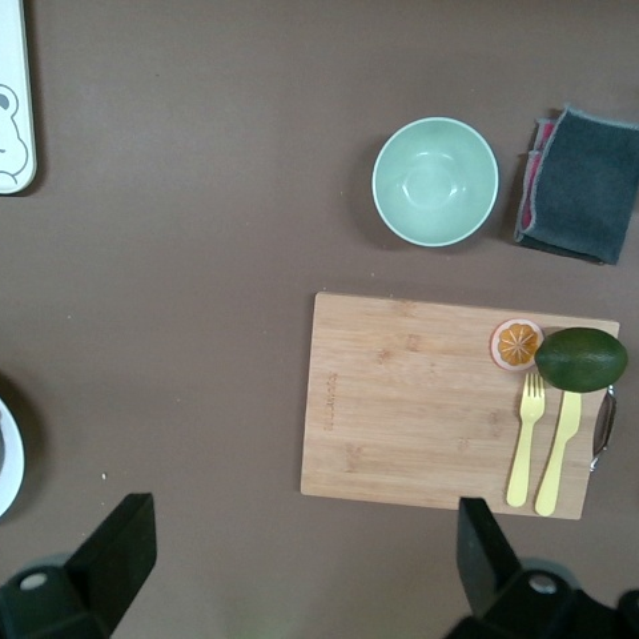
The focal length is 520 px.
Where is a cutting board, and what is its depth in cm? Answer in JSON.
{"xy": [449, 398], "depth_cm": 56.8}
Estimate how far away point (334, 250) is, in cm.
55.6
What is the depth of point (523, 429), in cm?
56.9
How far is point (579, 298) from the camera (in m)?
0.56
